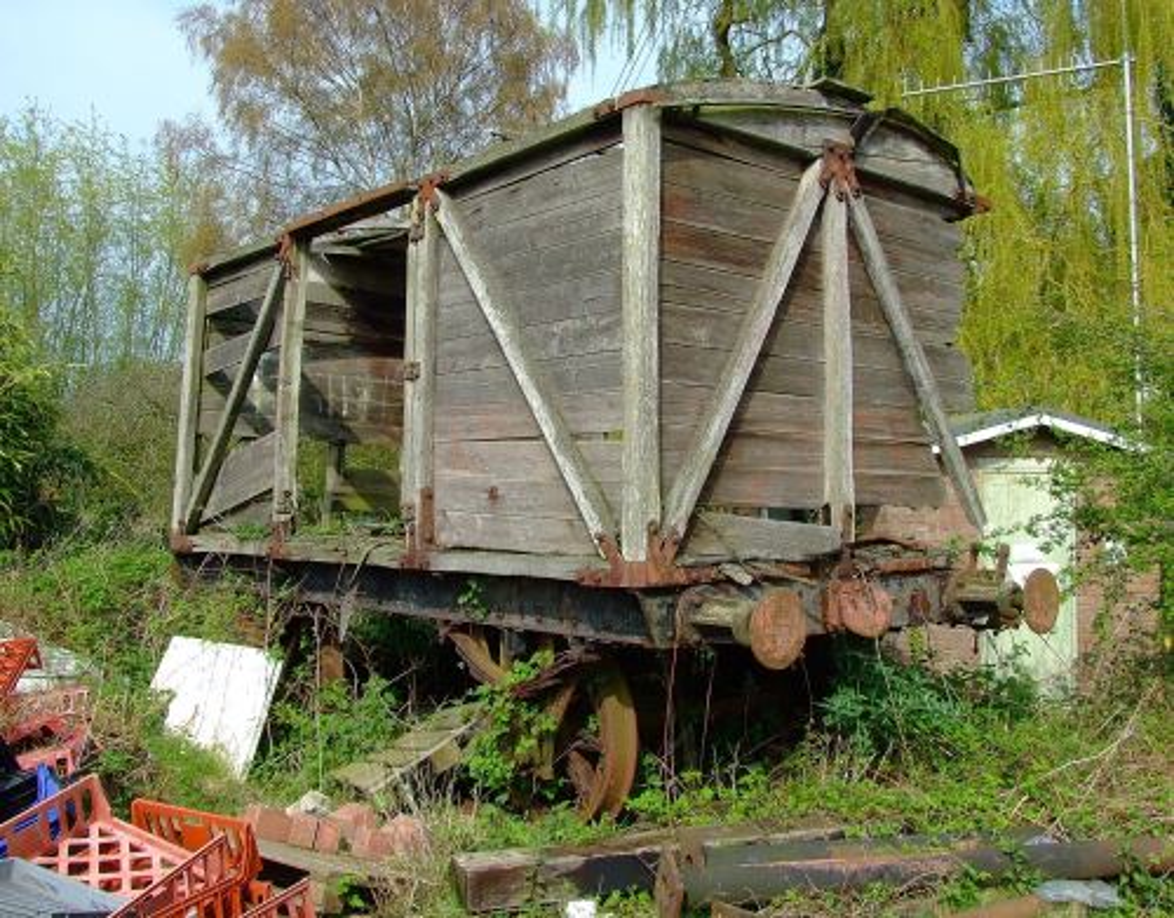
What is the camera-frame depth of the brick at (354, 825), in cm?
588.3
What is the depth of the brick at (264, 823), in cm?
557.8
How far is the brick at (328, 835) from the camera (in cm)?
553.1
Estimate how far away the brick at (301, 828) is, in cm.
556.2
